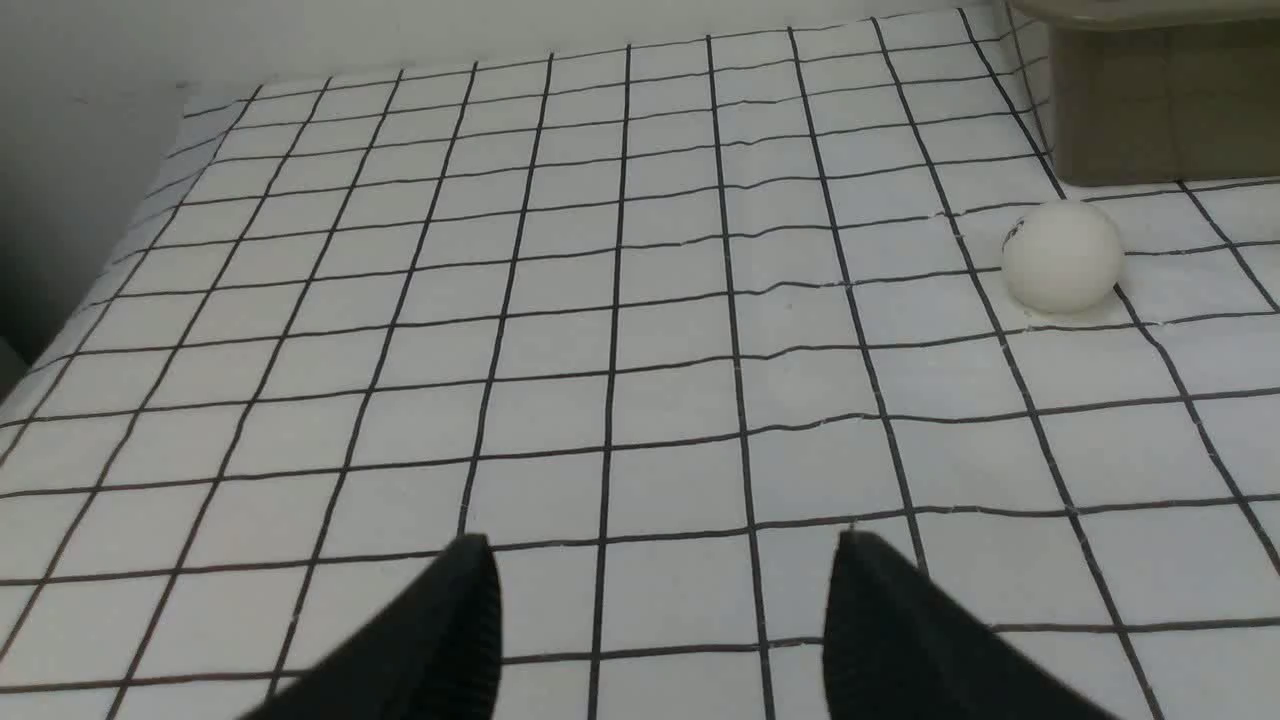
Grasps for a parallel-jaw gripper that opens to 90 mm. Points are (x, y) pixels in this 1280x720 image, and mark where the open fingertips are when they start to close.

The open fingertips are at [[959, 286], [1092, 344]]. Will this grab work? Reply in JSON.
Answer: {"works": false, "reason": "slips"}

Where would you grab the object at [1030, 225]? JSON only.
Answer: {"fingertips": [[988, 296], [1124, 267]]}

